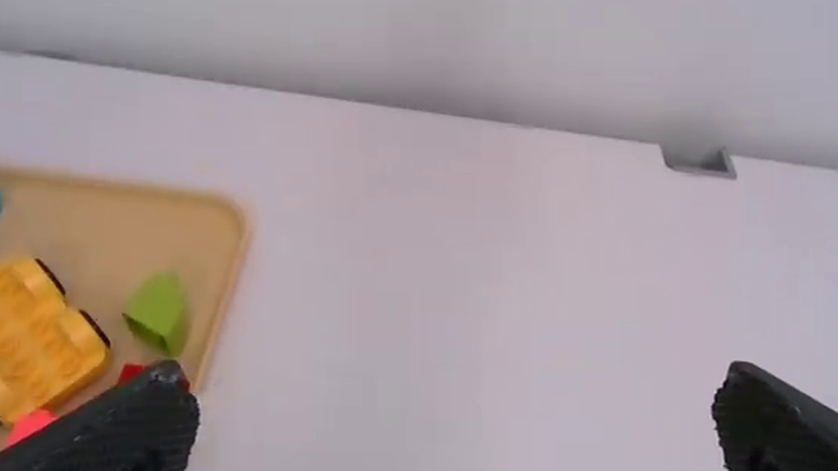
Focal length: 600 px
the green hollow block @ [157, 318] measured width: 35 mm
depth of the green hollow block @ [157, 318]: 328 mm
